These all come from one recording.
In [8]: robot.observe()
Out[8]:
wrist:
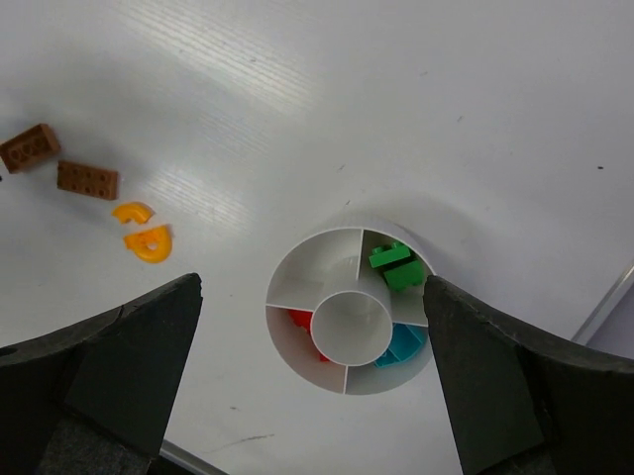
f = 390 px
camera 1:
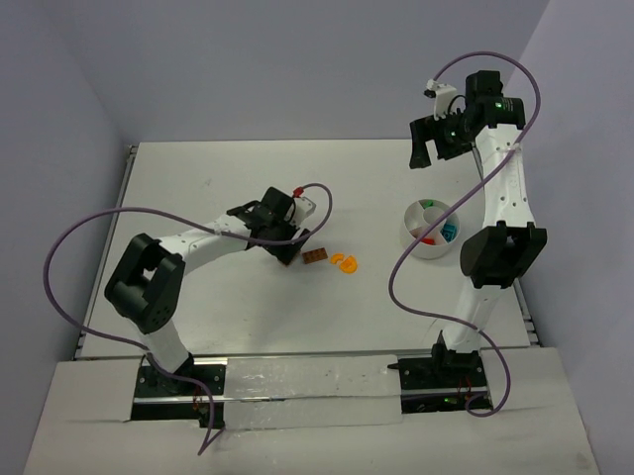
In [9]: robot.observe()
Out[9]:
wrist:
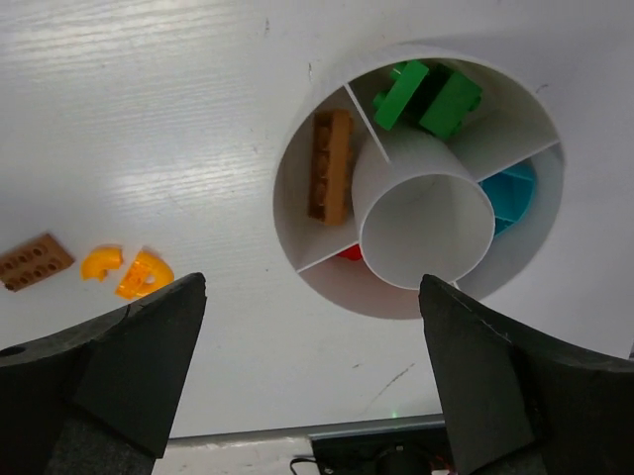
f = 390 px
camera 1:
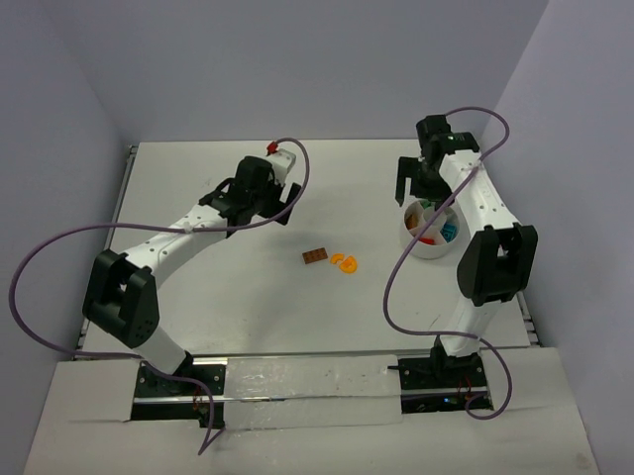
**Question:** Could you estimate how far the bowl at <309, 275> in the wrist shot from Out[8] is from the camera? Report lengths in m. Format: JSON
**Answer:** {"estimate_m": 0.388}

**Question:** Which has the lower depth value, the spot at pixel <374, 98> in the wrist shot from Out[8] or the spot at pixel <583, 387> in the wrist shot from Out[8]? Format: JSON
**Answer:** {"estimate": "spot at pixel <583, 387> in the wrist shot from Out[8]"}

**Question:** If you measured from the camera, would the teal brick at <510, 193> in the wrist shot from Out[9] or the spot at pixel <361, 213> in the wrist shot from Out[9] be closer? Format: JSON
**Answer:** {"estimate": "spot at pixel <361, 213> in the wrist shot from Out[9]"}

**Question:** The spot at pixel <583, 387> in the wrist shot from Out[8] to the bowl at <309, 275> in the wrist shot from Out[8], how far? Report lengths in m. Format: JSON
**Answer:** {"estimate_m": 0.336}

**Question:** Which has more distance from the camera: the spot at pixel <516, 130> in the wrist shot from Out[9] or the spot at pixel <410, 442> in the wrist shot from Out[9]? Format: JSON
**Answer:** {"estimate": "spot at pixel <410, 442> in the wrist shot from Out[9]"}

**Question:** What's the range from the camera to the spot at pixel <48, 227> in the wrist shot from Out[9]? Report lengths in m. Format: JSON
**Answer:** {"estimate_m": 0.312}

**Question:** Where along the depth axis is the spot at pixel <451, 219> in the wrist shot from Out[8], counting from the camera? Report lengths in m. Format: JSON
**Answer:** {"estimate_m": 0.383}

